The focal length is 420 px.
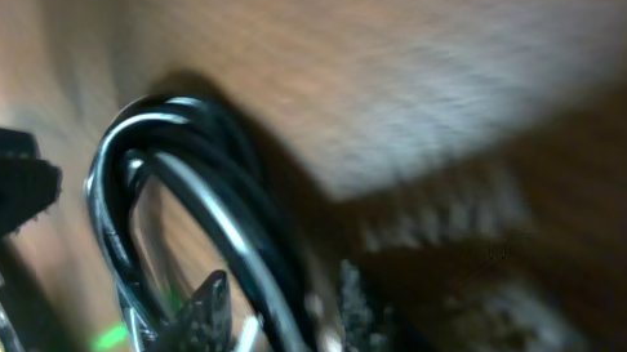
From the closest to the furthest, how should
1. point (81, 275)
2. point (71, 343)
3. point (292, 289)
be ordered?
1. point (292, 289)
2. point (81, 275)
3. point (71, 343)

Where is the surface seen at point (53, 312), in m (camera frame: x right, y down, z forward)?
(-0.203, 0.107, 0.313)

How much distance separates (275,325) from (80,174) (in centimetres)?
15.2

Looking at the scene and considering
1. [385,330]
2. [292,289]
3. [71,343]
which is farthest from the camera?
[71,343]

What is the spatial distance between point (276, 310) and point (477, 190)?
0.142 ft

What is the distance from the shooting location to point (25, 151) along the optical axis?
0.161 m

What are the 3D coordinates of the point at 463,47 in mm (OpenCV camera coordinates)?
(22, -19, 64)

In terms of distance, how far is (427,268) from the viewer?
0.080 metres

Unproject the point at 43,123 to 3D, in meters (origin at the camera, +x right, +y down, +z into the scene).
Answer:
(-0.138, -0.027, 0.201)

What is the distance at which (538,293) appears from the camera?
68mm

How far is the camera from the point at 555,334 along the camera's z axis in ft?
0.224

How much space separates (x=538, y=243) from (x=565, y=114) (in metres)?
0.020

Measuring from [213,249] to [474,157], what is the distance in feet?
0.281

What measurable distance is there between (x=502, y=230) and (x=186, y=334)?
0.175 feet

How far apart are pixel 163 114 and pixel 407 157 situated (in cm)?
6.6

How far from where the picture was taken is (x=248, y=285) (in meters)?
0.090

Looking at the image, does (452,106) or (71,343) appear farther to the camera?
(71,343)

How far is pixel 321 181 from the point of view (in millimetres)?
90

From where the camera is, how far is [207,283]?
8.4 cm

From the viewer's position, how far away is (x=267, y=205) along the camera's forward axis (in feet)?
0.309

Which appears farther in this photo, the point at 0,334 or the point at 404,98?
the point at 0,334

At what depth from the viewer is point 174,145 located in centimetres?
10.4

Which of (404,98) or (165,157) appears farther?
(165,157)
